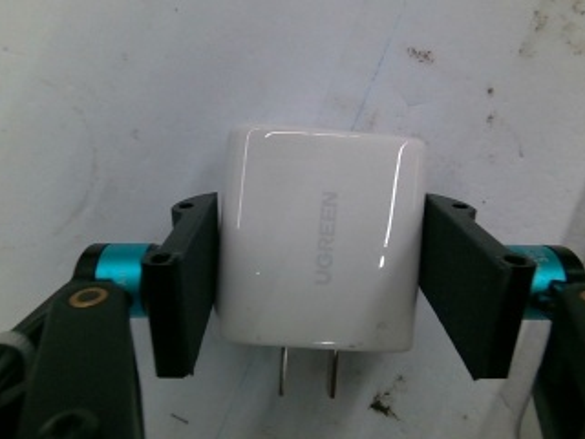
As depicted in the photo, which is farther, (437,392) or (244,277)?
(437,392)

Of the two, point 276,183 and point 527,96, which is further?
point 527,96

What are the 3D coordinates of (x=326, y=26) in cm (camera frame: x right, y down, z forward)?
(1.0, -5.6, 11.5)

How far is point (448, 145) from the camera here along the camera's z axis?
0.117 metres

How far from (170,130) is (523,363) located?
0.123 m

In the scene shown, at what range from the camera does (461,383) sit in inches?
4.58

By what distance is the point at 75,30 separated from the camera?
0.109 meters

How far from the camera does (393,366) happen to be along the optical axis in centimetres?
11.5

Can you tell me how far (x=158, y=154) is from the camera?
110mm

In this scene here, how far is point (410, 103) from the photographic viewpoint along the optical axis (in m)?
0.117

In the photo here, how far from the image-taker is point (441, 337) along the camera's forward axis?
4.57 inches

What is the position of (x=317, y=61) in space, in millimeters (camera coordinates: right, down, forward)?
(7, -46, 115)

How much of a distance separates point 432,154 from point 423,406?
0.073 meters

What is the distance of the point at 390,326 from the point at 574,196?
8.2 cm

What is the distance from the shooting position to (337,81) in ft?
0.378

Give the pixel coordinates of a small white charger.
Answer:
[322, 246]

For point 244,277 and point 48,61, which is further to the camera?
point 48,61
